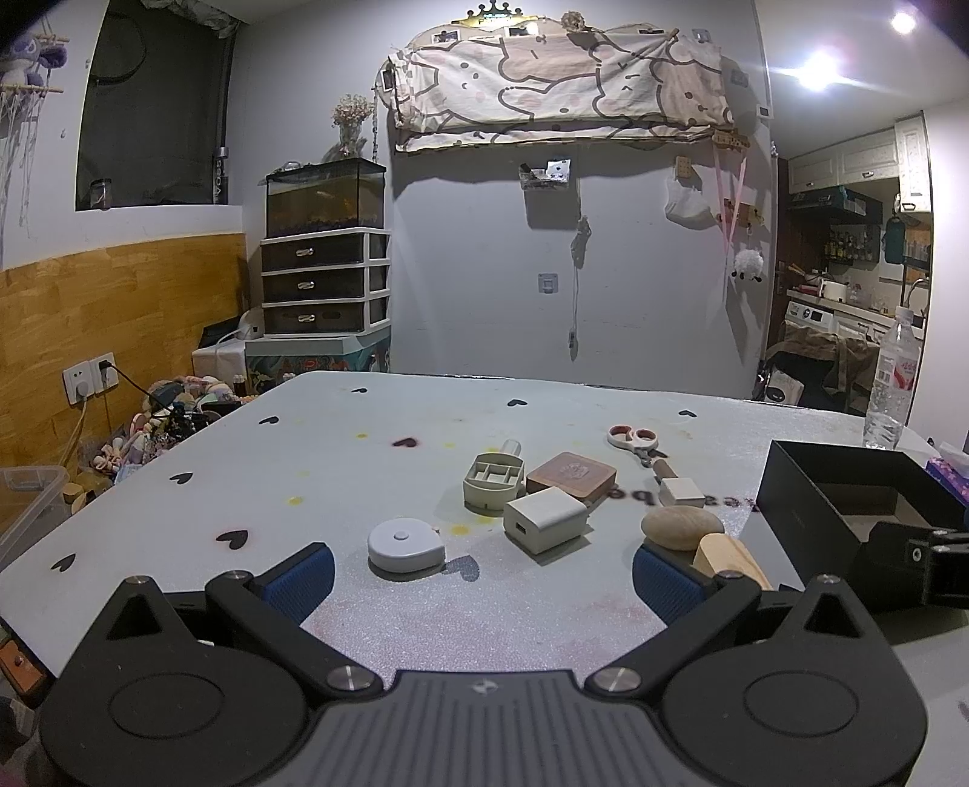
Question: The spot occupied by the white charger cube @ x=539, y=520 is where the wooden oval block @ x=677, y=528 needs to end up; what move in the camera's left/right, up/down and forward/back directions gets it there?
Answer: left 4.2 inches, then up 0.3 inches, then forward 0.3 inches

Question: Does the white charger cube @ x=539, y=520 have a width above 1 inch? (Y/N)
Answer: Y

